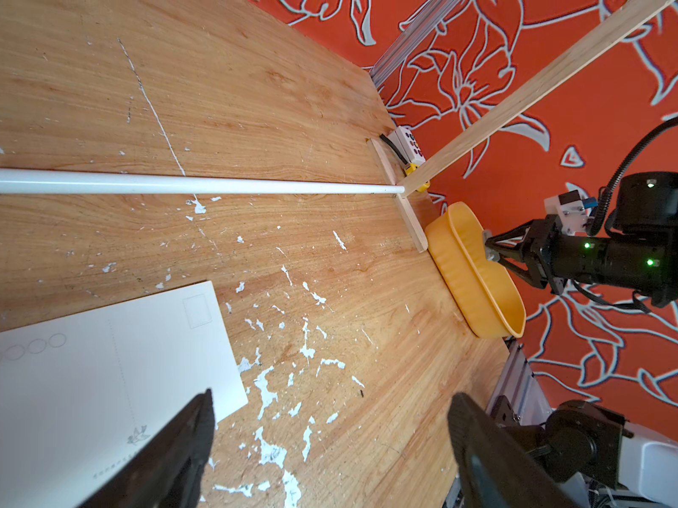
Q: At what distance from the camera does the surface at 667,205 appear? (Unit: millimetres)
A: 317 millimetres
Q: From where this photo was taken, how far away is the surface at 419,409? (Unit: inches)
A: 13.6 inches
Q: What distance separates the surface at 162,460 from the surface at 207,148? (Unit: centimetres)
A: 27.5 centimetres
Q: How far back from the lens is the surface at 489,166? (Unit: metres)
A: 0.662 metres
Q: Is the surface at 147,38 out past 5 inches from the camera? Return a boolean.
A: true
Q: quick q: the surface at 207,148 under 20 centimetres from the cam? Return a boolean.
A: false
